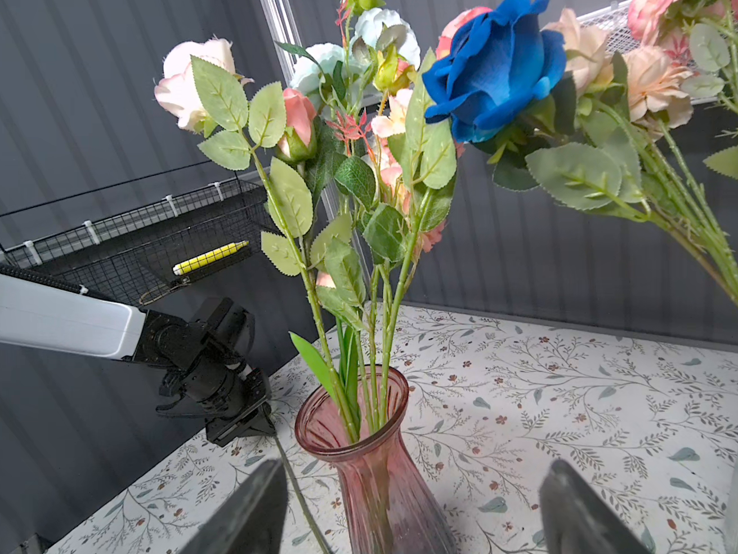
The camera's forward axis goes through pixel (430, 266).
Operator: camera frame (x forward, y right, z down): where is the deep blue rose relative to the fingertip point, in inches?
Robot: (3.5, 1.7, -5.5)
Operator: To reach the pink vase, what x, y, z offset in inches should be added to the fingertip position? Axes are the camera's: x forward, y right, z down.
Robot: (9.2, -0.5, 6.5)
